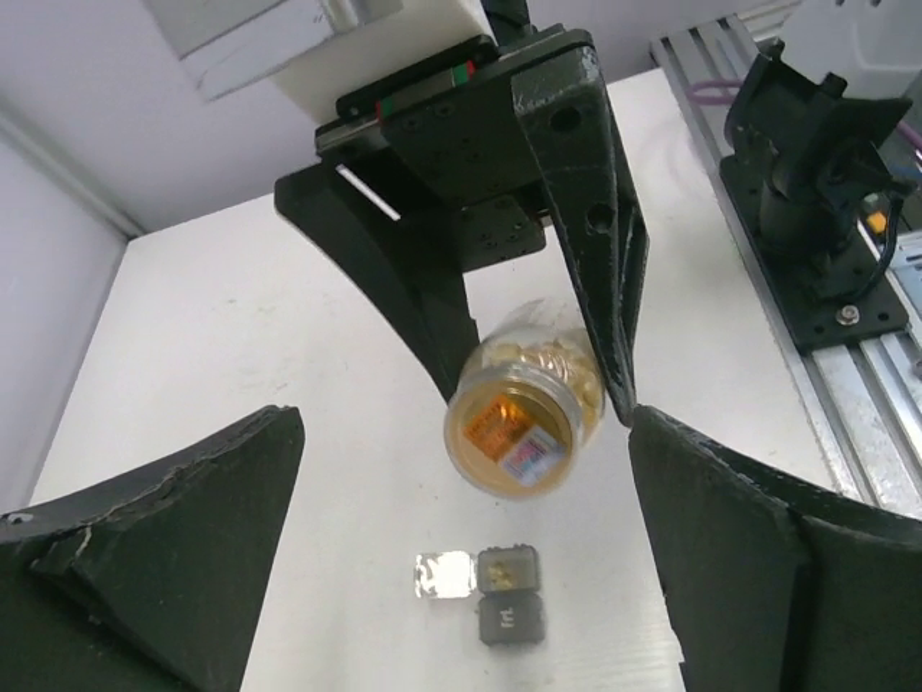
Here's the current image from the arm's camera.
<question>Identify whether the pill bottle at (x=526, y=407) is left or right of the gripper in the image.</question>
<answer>For the pill bottle at (x=526, y=407), it's right.</answer>
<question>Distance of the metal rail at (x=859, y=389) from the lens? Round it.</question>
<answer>Maybe 36 cm.</answer>
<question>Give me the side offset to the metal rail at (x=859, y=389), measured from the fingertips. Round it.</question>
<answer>Roughly 26 cm to the right.</answer>
